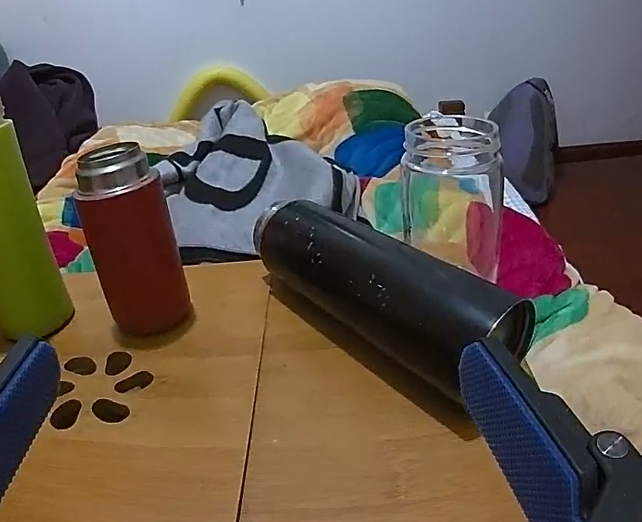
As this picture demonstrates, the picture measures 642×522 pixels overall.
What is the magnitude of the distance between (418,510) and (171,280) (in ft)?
0.71

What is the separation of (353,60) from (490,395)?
5.892 ft

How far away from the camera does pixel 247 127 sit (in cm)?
68.5

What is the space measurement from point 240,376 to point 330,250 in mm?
95

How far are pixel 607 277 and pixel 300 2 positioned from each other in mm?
1421

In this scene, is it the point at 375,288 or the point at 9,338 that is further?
the point at 9,338

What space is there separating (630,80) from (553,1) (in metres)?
0.58

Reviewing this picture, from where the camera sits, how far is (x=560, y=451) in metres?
0.07

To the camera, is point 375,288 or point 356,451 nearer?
point 356,451

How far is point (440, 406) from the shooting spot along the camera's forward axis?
24.9 centimetres

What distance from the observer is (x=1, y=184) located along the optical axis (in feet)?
0.89

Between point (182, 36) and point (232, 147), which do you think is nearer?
point (232, 147)

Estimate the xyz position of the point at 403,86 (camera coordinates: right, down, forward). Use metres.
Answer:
(0.338, -0.674, 1.779)

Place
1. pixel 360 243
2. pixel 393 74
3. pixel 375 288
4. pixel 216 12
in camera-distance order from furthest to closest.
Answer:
pixel 393 74, pixel 216 12, pixel 360 243, pixel 375 288

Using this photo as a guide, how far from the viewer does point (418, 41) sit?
1682mm

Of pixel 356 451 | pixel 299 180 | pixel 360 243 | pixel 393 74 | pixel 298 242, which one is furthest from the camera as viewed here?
pixel 393 74

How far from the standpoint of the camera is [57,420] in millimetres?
248

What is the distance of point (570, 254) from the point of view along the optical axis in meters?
1.43

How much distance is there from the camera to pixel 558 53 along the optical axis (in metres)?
1.72

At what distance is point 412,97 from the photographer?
1801mm

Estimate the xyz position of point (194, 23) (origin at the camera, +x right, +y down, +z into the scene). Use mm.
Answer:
(-459, -886, 1590)

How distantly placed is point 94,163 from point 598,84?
2193 mm

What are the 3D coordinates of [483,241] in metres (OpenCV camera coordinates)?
(0.104, -0.011, 0.294)
